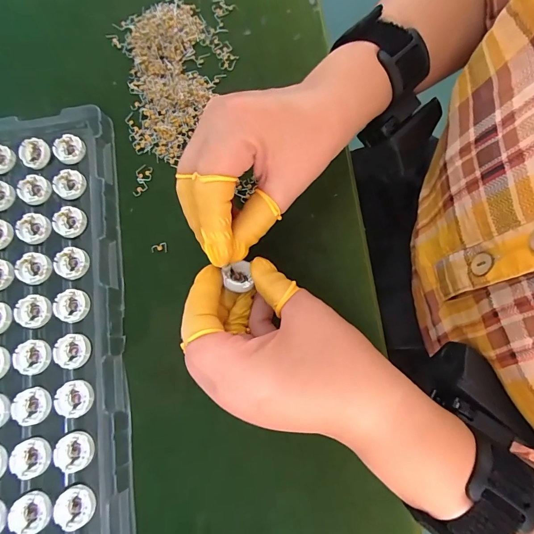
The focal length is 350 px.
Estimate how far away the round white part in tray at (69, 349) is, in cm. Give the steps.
Endpoints: (52, 351), (91, 351)
Real size ≈ 2.7 cm
Apparent size = 91 - 52 = 39 px
Depth = focal length * real size / apparent size = 350 * 2.7 / 39 = 24.2 cm
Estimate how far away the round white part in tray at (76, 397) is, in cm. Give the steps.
Endpoints: (53, 400), (94, 400)
Real size ≈ 2.7 cm
Apparent size = 94 - 53 = 41 px
Depth = focal length * real size / apparent size = 350 * 2.7 / 41 = 23.0 cm
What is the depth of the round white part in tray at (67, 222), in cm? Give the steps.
Endpoints: (51, 222), (87, 222)
Real size ≈ 2.7 cm
Apparent size = 87 - 51 = 36 px
Depth = focal length * real size / apparent size = 350 * 2.7 / 36 = 26.3 cm
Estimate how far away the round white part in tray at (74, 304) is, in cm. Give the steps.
Endpoints: (52, 305), (90, 305)
Real size ≈ 2.7 cm
Apparent size = 90 - 52 = 38 px
Depth = focal length * real size / apparent size = 350 * 2.7 / 38 = 24.9 cm
